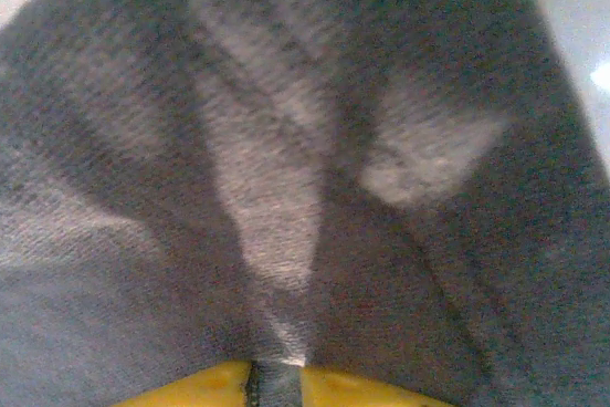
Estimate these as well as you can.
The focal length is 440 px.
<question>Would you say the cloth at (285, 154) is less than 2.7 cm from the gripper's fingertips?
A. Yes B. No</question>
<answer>B</answer>
